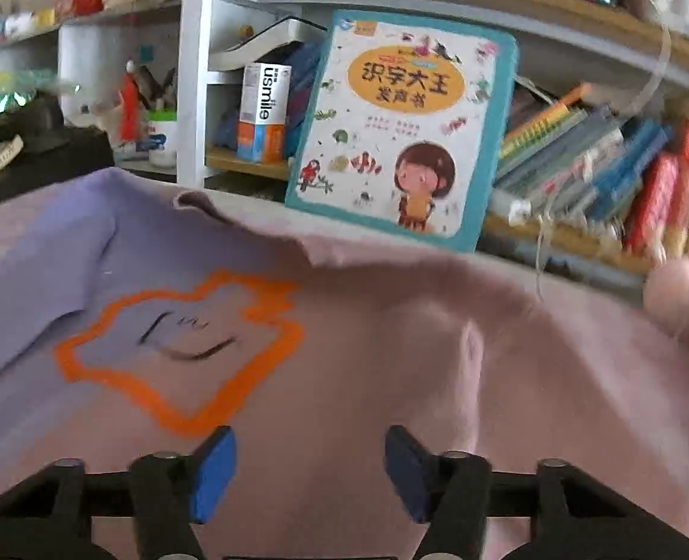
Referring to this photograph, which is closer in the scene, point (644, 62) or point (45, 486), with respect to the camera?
point (45, 486)

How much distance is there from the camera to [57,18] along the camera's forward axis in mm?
665

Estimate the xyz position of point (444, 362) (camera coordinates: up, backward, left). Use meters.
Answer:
(-0.041, -0.218, -0.050)

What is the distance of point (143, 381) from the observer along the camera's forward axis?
0.222m

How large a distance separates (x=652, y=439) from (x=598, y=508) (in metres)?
0.246

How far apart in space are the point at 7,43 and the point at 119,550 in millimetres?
1153

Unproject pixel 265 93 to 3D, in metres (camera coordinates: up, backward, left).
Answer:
(0.252, -0.560, 0.101)

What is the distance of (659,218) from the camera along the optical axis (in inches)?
19.16

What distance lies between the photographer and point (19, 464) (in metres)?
0.149

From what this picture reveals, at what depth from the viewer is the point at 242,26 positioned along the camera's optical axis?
2.117ft

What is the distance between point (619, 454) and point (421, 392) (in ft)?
0.464

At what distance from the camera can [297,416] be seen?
8.35 inches

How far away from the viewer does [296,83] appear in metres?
0.589

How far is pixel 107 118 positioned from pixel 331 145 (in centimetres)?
48.3

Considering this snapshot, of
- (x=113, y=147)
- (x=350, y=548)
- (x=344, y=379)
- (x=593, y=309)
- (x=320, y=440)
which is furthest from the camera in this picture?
(x=113, y=147)

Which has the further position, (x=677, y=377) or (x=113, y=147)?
(x=113, y=147)

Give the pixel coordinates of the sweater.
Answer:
(443, 348)

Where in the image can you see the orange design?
(184,354)

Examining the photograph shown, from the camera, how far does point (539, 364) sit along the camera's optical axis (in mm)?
291
